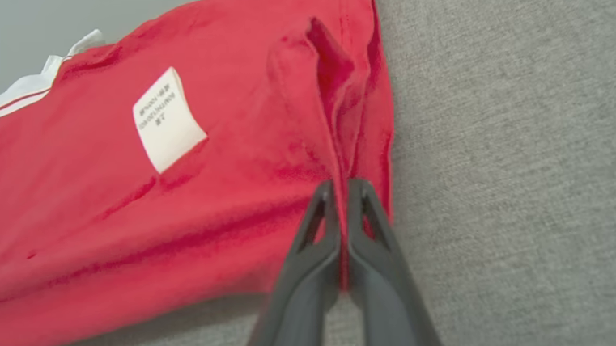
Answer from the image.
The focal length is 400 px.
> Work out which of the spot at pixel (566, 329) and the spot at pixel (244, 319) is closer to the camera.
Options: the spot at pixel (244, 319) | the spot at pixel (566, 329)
the spot at pixel (566, 329)
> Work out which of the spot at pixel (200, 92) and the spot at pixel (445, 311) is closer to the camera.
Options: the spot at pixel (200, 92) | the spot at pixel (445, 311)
the spot at pixel (445, 311)
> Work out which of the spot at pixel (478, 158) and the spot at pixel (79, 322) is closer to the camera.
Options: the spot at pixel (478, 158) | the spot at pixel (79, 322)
the spot at pixel (478, 158)
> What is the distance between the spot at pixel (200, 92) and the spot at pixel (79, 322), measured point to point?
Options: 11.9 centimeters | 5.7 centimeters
11.9 centimeters
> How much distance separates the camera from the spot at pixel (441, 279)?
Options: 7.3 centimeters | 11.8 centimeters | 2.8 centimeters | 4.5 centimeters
11.8 centimeters
